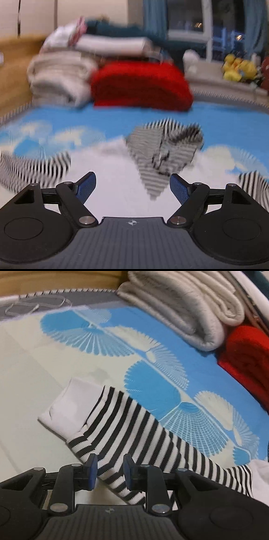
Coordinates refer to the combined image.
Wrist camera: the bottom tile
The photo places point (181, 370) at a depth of 46.4 cm.
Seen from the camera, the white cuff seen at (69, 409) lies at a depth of 24.0 cm.
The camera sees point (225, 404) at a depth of 46.1 cm.
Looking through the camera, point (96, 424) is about 23.5 cm away.
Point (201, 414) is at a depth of 37.7 cm.
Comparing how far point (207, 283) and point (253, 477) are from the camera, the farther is point (207, 283).
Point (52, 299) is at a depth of 45.7 cm.
